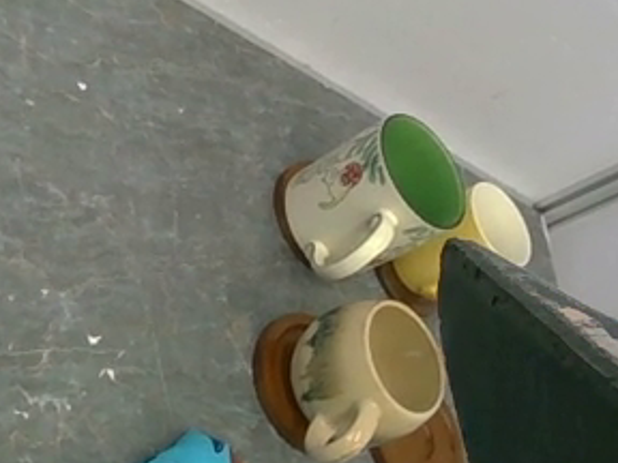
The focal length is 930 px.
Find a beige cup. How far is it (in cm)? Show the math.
Pixel: (368, 378)
Endpoints: (354, 303), (379, 442)
Apparent size = sqrt((379 - 354)**2 + (442 - 303)**2) = 141 px
Real size ~ 9.6 cm
Distance = focal length * real size / apparent size = 930 * 9.6 / 141 = 63.3 cm
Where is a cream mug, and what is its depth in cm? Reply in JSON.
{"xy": [374, 196], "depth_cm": 71.1}
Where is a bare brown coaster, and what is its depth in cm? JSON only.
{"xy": [419, 459], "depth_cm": 75.5}
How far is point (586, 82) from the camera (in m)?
0.960
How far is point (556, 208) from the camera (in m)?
1.120
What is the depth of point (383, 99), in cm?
98.1
